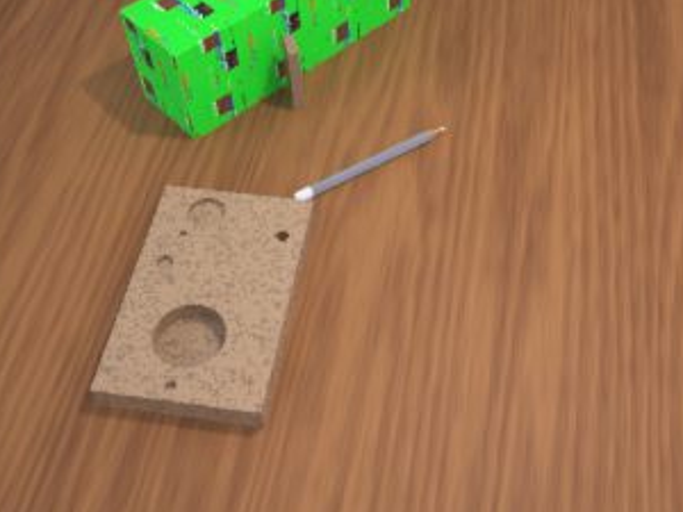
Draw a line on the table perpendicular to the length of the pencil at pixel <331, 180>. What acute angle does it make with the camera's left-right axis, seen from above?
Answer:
~62 deg
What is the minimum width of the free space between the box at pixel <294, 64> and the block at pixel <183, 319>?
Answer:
~11.2 cm
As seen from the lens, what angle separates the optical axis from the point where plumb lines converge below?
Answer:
~38 deg
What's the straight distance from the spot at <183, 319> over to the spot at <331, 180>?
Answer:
~16.1 cm
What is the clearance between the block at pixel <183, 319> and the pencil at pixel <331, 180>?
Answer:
~1.0 cm
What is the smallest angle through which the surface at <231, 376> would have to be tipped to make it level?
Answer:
~0 deg
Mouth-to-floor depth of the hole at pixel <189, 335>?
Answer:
~1.5 cm
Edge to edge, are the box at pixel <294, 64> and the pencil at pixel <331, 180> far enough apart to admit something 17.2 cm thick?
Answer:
no
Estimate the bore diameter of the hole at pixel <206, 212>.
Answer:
~2.8 cm
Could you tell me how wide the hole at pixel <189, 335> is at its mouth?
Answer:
~5.0 cm
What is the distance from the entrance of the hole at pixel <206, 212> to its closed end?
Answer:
~0.5 cm
